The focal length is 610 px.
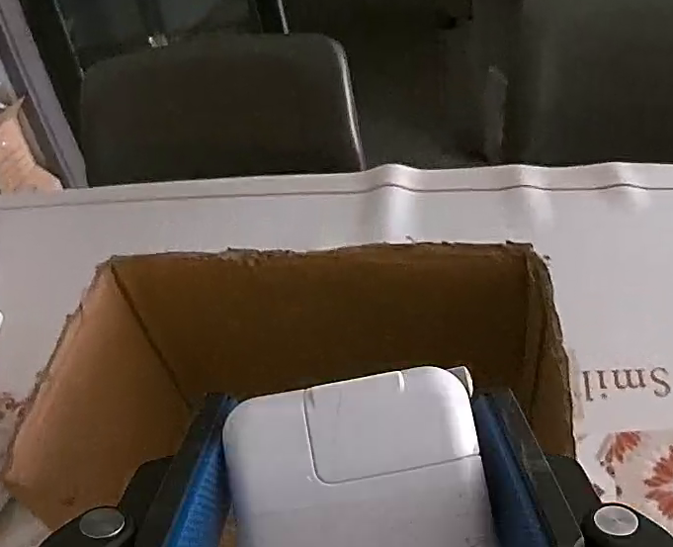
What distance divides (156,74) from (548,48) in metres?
0.473

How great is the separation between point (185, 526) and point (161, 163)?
0.672 metres

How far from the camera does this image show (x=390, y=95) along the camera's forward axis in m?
2.183

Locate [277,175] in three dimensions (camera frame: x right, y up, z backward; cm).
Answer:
(-6.3, 10.3, -63.4)

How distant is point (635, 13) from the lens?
0.622 meters

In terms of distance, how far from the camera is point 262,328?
0.339 m

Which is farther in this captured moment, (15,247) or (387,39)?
(387,39)

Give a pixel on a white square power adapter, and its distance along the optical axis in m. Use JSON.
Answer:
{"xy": [362, 506], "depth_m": 0.093}

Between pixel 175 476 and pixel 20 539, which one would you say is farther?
pixel 20 539

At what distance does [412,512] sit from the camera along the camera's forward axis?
93 millimetres

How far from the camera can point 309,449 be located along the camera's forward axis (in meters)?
0.098

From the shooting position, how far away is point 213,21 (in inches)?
58.81

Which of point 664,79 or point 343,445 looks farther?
point 664,79

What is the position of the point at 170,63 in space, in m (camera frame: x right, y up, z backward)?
(-0.196, 0.243, -0.665)

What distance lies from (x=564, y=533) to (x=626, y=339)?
1.240 feet

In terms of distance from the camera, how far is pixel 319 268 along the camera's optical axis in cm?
30.2

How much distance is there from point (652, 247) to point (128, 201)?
1.767 ft

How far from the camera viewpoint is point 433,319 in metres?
0.315
